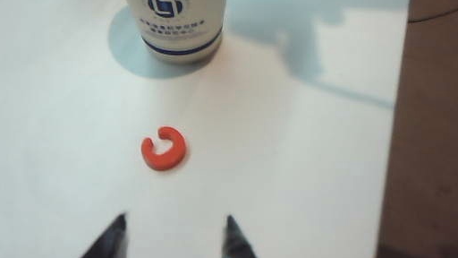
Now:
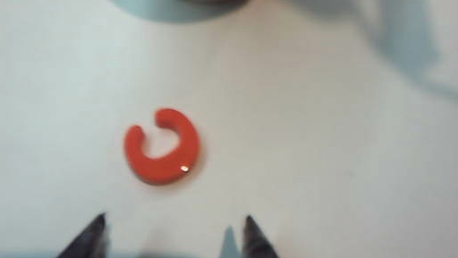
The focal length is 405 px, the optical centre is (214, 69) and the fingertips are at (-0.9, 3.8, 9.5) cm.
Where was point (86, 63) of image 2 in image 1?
[115, 106]
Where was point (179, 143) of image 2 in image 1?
[173, 145]
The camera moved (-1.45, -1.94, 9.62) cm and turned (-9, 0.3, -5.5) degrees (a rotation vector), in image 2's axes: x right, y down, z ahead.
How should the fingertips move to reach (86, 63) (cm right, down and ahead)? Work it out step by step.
Match in image 1: (115, 106)
Lens distortion: small
With the camera's turn undone = (115, 106) rotated by (9, -0.3, 5.5) degrees = (113, 33)
Shift in y = 33 − 63 = -30 px
Pixels from centre = 33 − 69 = -36 px
Depth = (focal length × move down − pixels from centre × move ahead) / shift = (405 × (-1.94) − (-36) × 9.62) / (-30) = (-785.7 − (-346.32)) / (-30) = -439.38 / (-30) = 14.6 cm
Right of the camera = (x − centre x) × depth / focal length = (86 − 214) × 14.6 / 405 = -4.6 cm
Down from the camera = (y − centre y) × depth / focal length = (63 − 69) × 14.6 / 405 = -0.2 cm
Offset = (right, down, depth) − fingertips = (-4.6, -0.2, 14.6) − (-0.9, 3.8, 9.5) = (-3.7, -4.0, 5.1) cm
Would closing now pinch that exact spot? no
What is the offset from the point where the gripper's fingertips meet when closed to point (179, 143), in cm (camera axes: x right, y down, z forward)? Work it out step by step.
Match in image 1: (173, 145)
Lens distortion: small
With the camera's turn undone = (173, 145) rotated by (9, -0.3, 5.5) degrees = (168, 76)
Shift in y = 76 − 143 = -67 px
Pixels from centre = 76 − 69 = 7 px
Depth = (focal length × move down − pixels from centre × move ahead) / shift = (405 × (-1.94) − 7 × 9.62) / (-67) = (-785.7 − 67.34) / (-67) = -853.04 / (-67) = 12.7 cm
Right of the camera = (x − centre x) × depth / focal length = (179 − 214) × 12.7 / 405 = -1.1 cm
Down from the camera = (y − centre y) × depth / focal length = (143 − 69) × 12.7 / 405 = 2.3 cm
Offset = (right, down, depth) − fingertips = (-1.1, 2.3, 12.7) − (-0.9, 3.8, 9.5) = (-0.2, -1.5, 3.2) cm
Would closing now pinch that exact spot? no
